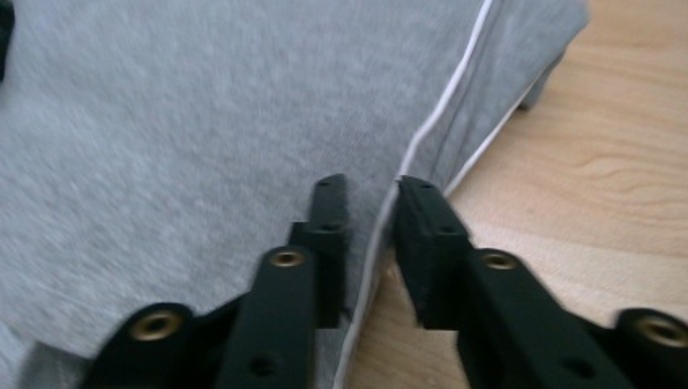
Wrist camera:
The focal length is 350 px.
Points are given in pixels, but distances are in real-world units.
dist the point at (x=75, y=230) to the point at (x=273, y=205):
0.065 metres
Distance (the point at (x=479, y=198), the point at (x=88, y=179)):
0.142 metres
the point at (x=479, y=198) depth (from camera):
0.134 metres
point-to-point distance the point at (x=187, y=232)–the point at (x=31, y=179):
0.070 metres
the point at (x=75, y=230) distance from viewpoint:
0.112 metres
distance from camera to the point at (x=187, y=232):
0.107 metres
